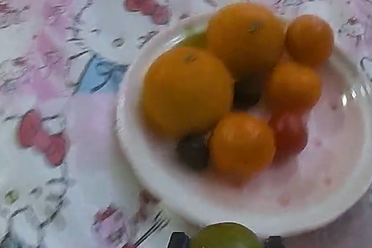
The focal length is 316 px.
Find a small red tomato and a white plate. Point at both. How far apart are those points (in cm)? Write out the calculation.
Small red tomato: at (290, 138), depth ≈ 21.4 cm
White plate: at (331, 189), depth ≈ 20.8 cm
Offset in the image plane ≈ 4.5 cm
Depth offset = 21.4 − 20.8 = 0.6 cm
Distance = √(offset in the image plane² + depth offset²) = √(4.5² + 0.6²) = 4.5 cm
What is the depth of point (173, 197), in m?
0.18
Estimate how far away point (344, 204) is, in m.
0.19
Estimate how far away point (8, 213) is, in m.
0.17
